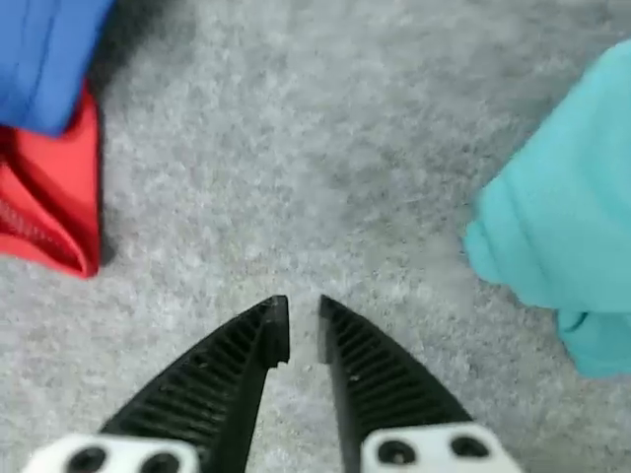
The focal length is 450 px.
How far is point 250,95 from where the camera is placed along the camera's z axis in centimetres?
14.2

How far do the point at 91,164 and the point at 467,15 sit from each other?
12.6cm

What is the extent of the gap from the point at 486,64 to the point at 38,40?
0.129 m

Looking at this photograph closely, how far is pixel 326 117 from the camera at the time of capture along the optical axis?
0.470 feet

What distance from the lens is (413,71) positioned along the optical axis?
138mm

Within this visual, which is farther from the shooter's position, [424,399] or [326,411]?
[326,411]

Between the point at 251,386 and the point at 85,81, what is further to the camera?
the point at 85,81

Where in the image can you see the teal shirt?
[563, 236]

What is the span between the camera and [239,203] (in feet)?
0.505

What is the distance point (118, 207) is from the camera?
0.512 feet

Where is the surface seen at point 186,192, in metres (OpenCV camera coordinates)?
(-0.040, -0.014, 0.153)

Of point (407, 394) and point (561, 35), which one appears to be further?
point (561, 35)

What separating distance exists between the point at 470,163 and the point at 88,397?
172 millimetres

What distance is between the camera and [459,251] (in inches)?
6.20

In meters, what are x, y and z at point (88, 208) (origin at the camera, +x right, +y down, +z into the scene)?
(-0.073, -0.008, 0.152)

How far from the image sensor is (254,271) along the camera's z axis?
0.162 metres

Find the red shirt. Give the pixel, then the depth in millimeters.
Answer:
[50, 208], 152 millimeters

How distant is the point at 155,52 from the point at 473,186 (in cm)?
11.0

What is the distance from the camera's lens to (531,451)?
0.187m
